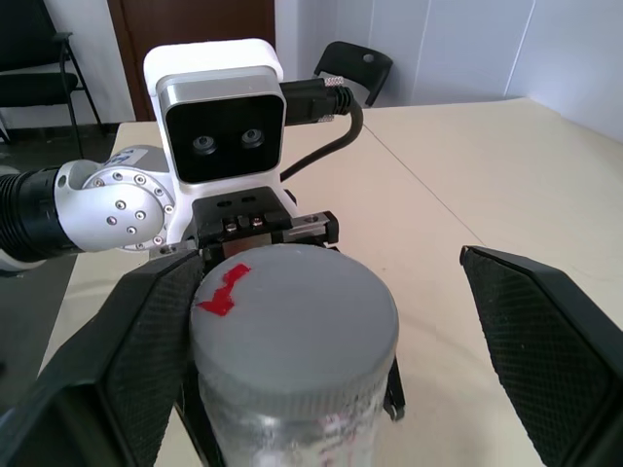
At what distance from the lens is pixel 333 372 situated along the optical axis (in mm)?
73

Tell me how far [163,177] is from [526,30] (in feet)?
2.90

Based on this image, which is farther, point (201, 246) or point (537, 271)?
point (201, 246)

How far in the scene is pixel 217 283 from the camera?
0.303 ft

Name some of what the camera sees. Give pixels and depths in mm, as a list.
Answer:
- lid (292,321): 82 mm

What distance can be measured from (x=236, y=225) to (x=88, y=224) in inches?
4.68

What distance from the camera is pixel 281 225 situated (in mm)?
149

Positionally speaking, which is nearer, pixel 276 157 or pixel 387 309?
pixel 387 309

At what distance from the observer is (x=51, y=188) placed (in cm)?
21.4

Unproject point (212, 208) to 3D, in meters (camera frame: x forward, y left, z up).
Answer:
(0.154, 0.037, 0.009)

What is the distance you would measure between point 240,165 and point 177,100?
0.04 meters

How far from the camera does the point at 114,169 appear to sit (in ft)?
0.70

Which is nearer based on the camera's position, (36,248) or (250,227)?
(250,227)

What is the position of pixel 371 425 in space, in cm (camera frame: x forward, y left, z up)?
(8.6, -1.5, -4.4)

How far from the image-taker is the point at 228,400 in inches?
2.96

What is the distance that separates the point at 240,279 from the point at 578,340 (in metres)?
0.07

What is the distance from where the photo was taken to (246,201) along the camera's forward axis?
159 millimetres

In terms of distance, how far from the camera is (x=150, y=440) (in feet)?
0.22
